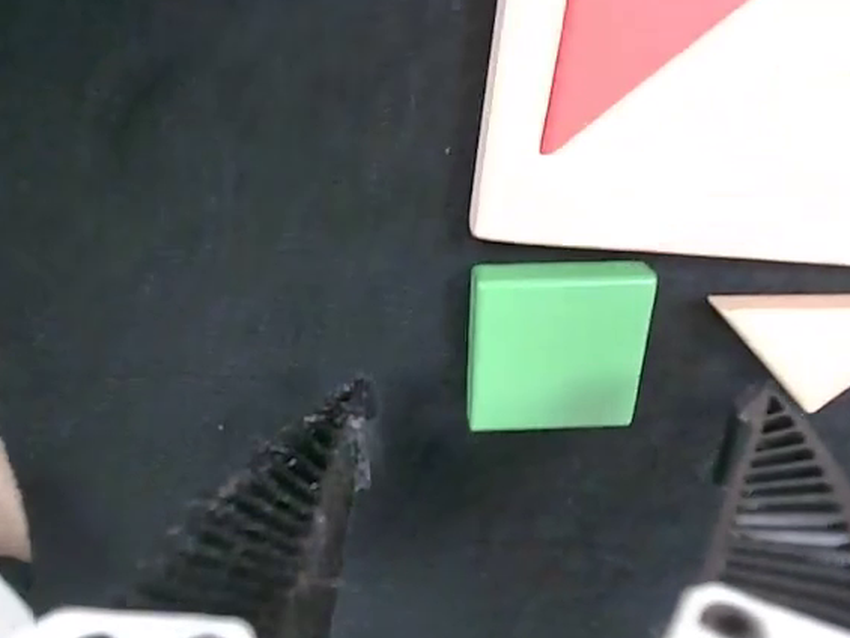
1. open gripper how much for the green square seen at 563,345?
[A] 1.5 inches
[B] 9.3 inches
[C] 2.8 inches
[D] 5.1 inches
A
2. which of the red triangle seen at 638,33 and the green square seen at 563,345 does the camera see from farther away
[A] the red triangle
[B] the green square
B
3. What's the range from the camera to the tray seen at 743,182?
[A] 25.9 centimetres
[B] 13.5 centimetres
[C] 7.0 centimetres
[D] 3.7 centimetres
B
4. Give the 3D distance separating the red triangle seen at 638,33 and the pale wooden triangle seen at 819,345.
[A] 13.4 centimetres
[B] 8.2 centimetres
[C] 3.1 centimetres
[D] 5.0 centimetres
B
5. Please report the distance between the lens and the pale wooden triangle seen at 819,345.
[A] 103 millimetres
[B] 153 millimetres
B
